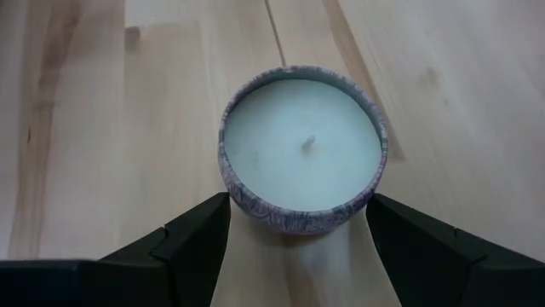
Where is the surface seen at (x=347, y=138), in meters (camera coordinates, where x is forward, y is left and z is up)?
(0.099, -0.026, 0.006)

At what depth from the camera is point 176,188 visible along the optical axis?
12.4cm

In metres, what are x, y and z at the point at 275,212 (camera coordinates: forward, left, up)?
(0.087, 0.000, -0.018)

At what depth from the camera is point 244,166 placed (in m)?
0.095

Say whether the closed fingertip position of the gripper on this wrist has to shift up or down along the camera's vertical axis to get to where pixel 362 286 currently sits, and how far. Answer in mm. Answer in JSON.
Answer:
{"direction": "down", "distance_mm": 33}

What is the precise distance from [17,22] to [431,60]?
24.3 centimetres

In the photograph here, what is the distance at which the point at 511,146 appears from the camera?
136mm

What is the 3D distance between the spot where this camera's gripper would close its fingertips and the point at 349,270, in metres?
0.034

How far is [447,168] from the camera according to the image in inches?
5.12

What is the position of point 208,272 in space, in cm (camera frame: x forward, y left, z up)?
(8.2, 2.0, -3.5)

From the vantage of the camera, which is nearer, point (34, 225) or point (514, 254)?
point (514, 254)

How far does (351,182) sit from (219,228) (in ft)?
0.153

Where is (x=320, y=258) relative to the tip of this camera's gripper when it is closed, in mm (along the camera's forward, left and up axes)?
(4, -9, -23)

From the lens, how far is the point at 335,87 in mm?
105

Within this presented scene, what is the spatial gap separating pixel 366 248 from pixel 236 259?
0.054 metres

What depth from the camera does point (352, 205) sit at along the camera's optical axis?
0.290 ft

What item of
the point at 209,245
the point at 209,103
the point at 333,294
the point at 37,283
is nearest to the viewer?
the point at 37,283

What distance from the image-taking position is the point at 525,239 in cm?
11.8

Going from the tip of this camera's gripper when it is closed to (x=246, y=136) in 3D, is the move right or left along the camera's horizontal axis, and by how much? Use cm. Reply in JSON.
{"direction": "left", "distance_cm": 2.0}

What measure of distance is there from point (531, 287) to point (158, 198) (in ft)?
0.398

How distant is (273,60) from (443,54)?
9.8 centimetres

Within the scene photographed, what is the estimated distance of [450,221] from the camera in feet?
0.395

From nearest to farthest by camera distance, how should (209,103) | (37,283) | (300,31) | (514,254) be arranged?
(37,283) < (514,254) < (209,103) < (300,31)

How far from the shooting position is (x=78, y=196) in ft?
0.398

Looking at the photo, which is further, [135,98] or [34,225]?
[135,98]

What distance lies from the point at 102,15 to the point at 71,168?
100 mm
